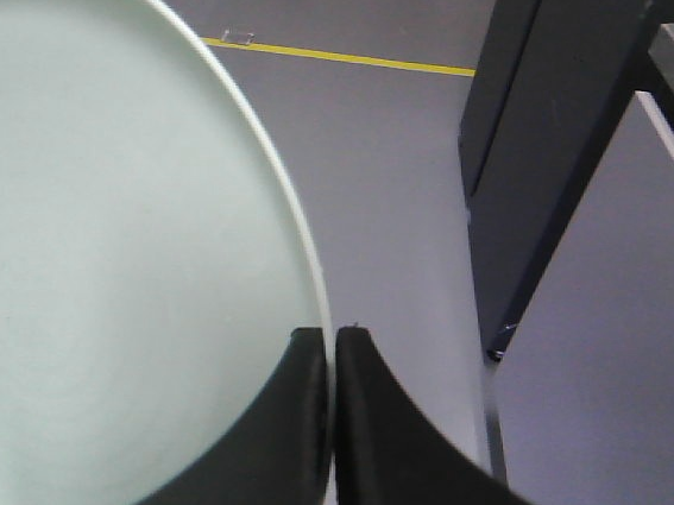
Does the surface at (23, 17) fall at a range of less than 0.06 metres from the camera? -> Nope
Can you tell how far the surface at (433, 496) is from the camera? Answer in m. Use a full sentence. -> From the viewpoint of this photo, the surface at (433, 496) is 0.065 metres away.
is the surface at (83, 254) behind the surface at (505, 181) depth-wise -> Nope
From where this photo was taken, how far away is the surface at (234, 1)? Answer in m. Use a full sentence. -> The range from the camera to the surface at (234, 1) is 2.561 metres.
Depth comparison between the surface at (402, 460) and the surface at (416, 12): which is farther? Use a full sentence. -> Checking the surface at (402, 460) against the surface at (416, 12), the farther from the camera turns out to be the surface at (416, 12).
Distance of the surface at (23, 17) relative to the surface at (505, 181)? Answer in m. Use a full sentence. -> Taking depth into account, the surface at (505, 181) and the surface at (23, 17) are 1.246 metres apart.
